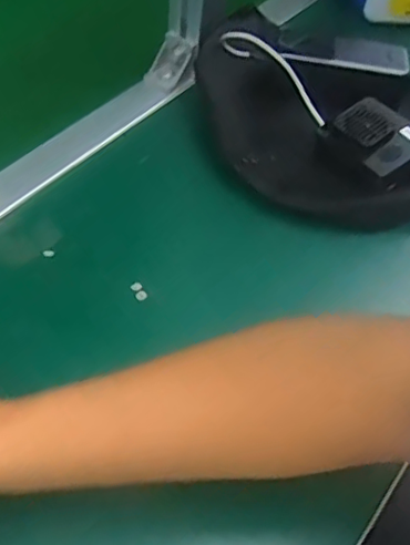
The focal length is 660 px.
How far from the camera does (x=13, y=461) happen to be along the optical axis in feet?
1.078

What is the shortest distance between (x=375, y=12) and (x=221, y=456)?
0.558 meters

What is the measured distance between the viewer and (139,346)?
1.618 ft

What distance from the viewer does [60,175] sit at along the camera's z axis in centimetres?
54.9

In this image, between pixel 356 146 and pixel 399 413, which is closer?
pixel 399 413

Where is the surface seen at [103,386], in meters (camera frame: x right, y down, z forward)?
(-0.052, 0.059, 0.343)

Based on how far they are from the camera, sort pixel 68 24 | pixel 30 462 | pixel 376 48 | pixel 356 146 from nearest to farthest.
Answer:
pixel 30 462, pixel 356 146, pixel 376 48, pixel 68 24

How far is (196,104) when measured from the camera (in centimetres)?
58.0

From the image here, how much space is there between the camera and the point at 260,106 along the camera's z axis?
1.920 ft

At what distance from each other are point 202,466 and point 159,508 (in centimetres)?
6.2

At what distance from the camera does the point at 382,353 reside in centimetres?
33.3

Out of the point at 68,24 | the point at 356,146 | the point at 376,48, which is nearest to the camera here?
the point at 356,146

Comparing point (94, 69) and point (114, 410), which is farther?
point (94, 69)

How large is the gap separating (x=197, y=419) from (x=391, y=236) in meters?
0.269

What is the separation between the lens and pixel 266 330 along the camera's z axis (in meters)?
0.346

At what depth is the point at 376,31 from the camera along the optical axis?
0.733 m

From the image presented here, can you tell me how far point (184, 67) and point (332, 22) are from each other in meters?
0.235

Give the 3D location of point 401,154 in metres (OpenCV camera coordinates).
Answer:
(0.162, -0.098, 0.552)

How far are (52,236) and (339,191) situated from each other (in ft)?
0.770

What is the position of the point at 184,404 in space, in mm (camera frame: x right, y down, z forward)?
(-11, 69, 347)

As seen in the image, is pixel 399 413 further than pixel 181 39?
No

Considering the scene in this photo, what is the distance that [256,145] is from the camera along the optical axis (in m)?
0.581

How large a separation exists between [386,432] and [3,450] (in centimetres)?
19.2
